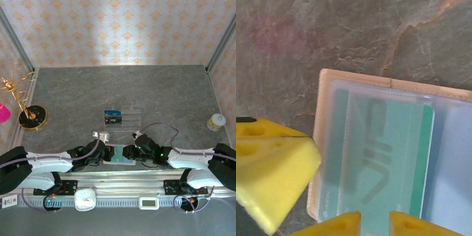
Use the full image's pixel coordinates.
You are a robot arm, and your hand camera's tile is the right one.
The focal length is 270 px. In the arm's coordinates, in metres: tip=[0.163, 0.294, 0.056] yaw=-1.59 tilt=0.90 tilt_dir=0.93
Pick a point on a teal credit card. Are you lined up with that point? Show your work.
Teal credit card: at (390, 148)
Spot straight below the gripper: (437, 203)
Offset right in the picture ≈ -0.027 m
Offset up in the picture ≈ 0.024 m
Picture right, in the arm's axes = (cos(yaw), sin(yaw)) = (cos(-1.59), sin(-1.59)) = (-0.019, -1.000)
Picture up, in the arm's axes = (-sin(yaw), cos(yaw)) = (1.000, -0.019)
Move = offset right × picture right + offset up × picture up = -0.027 × (-0.019, -1.000) + 0.024 × (1.000, -0.019) = (0.025, 0.027) m
Target = tip + move = (0.163, 0.294) + (0.025, 0.027) = (0.188, 0.321) m
Distance to move = √(0.025² + 0.027²) = 0.037 m
Lined up (within 0.02 m)? 0.037 ≥ 0.02, so no
